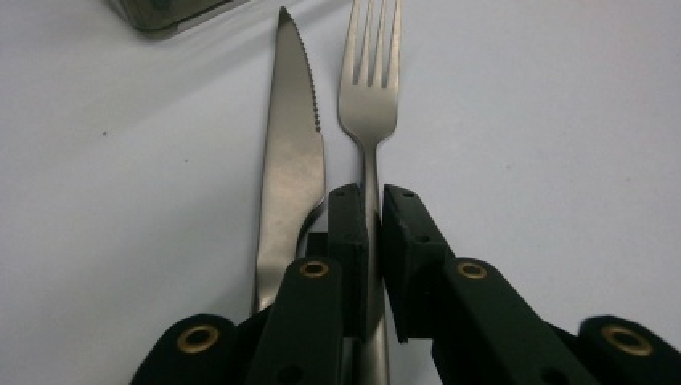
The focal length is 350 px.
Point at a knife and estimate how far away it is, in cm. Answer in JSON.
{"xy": [294, 186], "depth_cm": 11.8}
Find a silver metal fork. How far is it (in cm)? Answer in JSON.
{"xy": [370, 82], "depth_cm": 13.8}
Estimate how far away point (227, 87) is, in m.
0.14
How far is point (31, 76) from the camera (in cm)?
13.5
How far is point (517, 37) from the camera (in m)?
0.17
